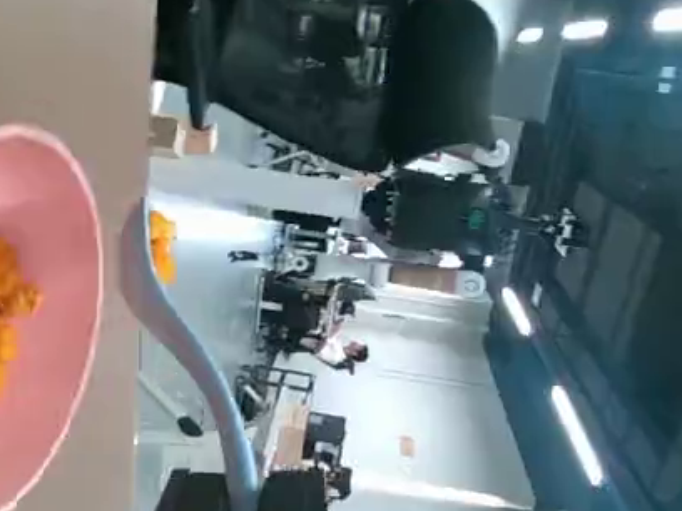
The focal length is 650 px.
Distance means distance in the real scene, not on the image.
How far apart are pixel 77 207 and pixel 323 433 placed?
2.365m

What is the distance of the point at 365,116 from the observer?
1231 mm

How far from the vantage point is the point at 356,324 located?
27.878 ft

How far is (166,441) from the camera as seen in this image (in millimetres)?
2296

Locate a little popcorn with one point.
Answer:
(161, 244)

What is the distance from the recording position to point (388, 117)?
124.6cm

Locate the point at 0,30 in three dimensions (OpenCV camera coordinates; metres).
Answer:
(-0.148, -0.098, 0.276)

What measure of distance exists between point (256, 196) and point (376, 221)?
16.51 inches

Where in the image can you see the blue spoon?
(186, 364)

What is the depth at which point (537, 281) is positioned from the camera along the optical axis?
773.1cm

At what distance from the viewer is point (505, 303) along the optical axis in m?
7.748

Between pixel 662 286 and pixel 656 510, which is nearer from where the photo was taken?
pixel 656 510

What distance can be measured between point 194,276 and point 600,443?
13.139 ft

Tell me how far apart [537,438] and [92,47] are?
7.223 metres

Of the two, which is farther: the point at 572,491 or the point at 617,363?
the point at 572,491

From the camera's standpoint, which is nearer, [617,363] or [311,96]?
[311,96]

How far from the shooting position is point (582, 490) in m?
6.143

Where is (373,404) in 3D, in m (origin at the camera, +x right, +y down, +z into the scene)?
(0.366, 1.722, 7.385)

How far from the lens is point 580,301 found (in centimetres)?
676.6
